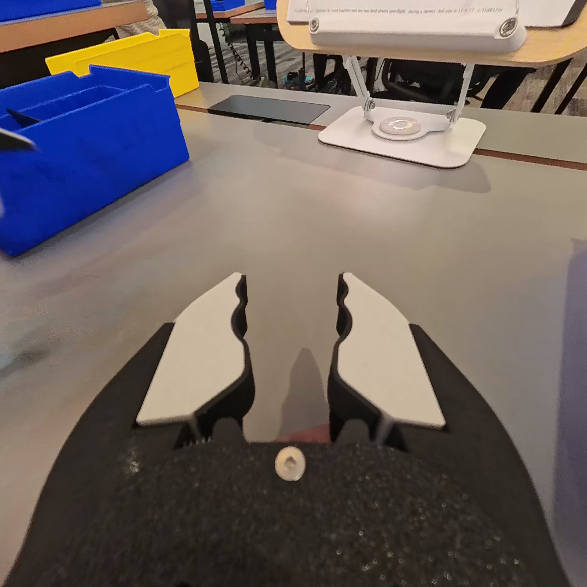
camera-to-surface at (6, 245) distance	27 cm
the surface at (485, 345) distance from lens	18 cm
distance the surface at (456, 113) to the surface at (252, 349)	43 cm
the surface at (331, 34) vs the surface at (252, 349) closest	the surface at (252, 349)
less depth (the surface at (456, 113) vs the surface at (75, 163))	the surface at (75, 163)
